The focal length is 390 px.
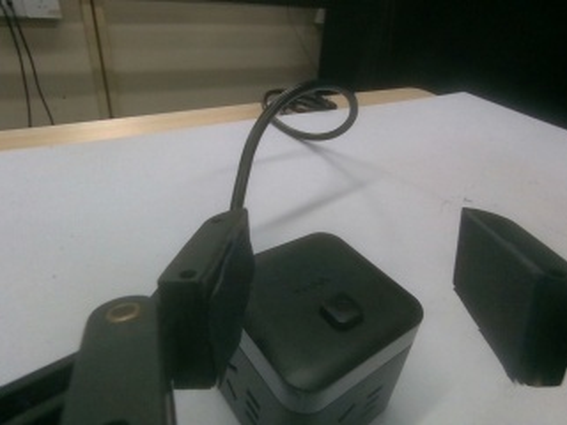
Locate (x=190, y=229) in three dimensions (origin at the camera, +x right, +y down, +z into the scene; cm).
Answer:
(-6.0, 1.1, 25.6)

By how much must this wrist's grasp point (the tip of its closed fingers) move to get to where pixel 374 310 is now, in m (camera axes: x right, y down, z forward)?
(0.012, 0.026, 0.018)

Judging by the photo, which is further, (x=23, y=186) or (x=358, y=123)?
(x=358, y=123)

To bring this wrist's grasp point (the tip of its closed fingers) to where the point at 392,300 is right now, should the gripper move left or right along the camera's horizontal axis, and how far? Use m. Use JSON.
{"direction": "right", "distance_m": 0.019}

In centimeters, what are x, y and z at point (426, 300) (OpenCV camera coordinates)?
(8.3, 5.1, 21.7)

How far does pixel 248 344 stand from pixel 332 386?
0.029 meters

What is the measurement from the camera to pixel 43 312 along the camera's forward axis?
0.194 metres

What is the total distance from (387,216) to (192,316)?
23.8 cm

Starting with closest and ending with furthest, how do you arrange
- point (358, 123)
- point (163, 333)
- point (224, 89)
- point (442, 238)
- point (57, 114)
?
point (163, 333), point (442, 238), point (358, 123), point (57, 114), point (224, 89)

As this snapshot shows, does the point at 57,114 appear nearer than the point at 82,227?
No

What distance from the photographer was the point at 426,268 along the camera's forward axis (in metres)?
0.240

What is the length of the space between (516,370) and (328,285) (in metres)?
0.073

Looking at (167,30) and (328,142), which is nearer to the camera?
(328,142)

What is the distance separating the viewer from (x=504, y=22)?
2.564ft

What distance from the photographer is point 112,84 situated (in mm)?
1340

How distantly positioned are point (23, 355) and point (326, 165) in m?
0.253

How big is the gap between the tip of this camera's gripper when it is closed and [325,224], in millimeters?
161

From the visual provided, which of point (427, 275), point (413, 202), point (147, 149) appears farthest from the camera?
point (147, 149)

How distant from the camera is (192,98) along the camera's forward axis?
1.523m

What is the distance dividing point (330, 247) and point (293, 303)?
0.118 feet

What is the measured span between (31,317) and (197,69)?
4.705 feet

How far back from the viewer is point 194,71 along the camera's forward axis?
1.480 m

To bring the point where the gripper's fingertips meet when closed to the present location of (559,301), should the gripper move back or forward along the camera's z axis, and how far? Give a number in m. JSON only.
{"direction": "back", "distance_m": 0.047}

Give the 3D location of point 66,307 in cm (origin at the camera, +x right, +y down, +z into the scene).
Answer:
(-10.6, 4.7, 19.8)

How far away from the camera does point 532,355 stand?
0.068 meters

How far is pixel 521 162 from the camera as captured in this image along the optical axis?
397mm

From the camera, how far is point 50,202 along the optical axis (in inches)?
10.61
